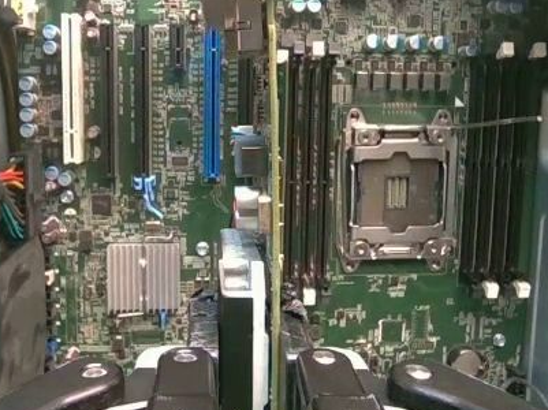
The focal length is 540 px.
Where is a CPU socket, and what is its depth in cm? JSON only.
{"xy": [398, 182], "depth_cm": 33.3}
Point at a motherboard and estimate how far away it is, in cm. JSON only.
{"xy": [409, 56], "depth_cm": 32.7}
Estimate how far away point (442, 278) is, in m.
0.343
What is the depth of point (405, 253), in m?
0.335
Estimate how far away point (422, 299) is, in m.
0.344
